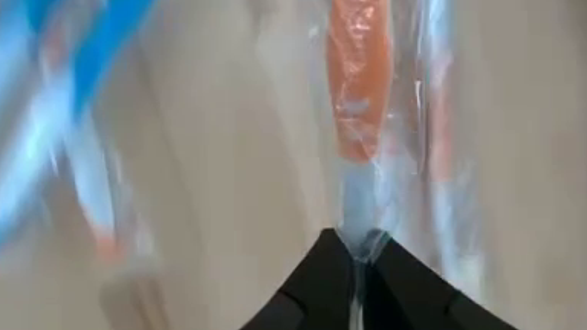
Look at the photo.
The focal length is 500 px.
Between the spot at pixel (x=132, y=75) and the spot at pixel (x=286, y=318), the lens is nearest to the spot at pixel (x=286, y=318).
The actual distance between the spot at pixel (x=476, y=243) and the spot at pixel (x=81, y=126) is close to 7 in.
Between the spot at pixel (x=81, y=126) and the spot at pixel (x=525, y=246), the one lying at greater depth is the spot at pixel (x=525, y=246).
